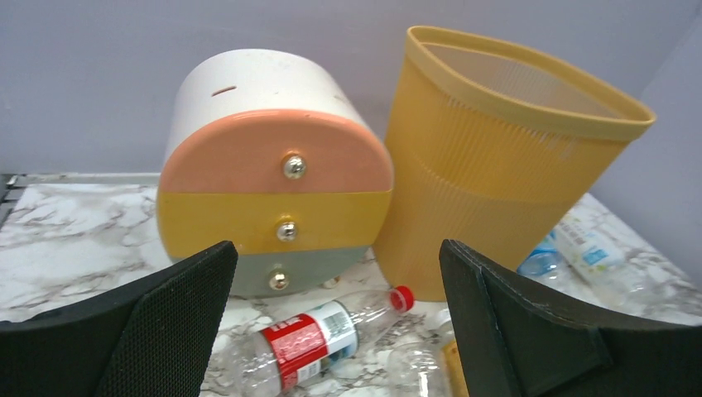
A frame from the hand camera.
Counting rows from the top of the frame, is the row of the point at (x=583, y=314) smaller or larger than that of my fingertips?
The row number is larger for the point at (x=583, y=314).
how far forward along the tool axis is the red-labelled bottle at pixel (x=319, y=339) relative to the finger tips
It's 42 mm.
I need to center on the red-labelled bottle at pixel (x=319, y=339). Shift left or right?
Confirmed: left.
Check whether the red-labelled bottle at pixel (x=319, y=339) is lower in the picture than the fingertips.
Yes.
